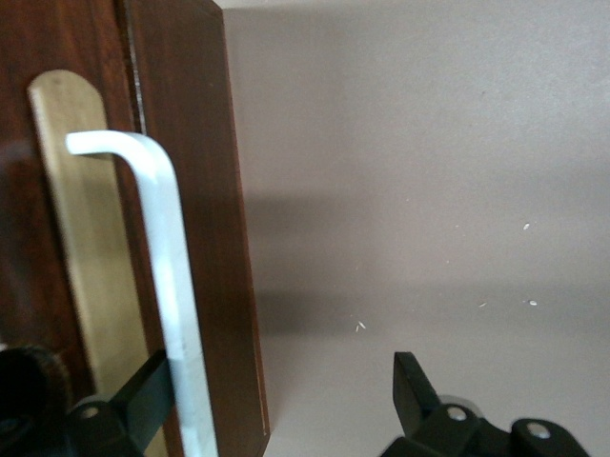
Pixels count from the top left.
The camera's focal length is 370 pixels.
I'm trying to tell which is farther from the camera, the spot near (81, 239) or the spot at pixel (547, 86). The spot at pixel (547, 86).
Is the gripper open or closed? The gripper is open, with its two black jaws spread wide apart.
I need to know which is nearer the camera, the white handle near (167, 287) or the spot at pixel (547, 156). The white handle near (167, 287).
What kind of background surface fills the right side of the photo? It is a plain, light greyish wall with a few small chips or marks.
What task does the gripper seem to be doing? It seems to be reaching for the handle on a dark wooden door.
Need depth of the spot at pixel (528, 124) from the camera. 23.6cm.
